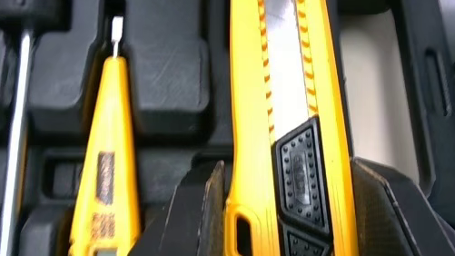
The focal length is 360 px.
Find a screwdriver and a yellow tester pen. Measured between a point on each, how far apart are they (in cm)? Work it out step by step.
Screwdriver: pixel (26, 2), depth ≈ 9.8 cm
Yellow tester pen: pixel (105, 232), depth ≈ 9.0 cm
Offset across the image ≈ 6.7 cm
Depth offset = 9.8 − 9.0 = 0.8 cm
Distance = √(offset across the image² + depth offset²) = √(6.7² + 0.8²) = 6.7 cm
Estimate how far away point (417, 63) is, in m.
0.119
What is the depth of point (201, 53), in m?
0.108
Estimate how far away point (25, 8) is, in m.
0.097
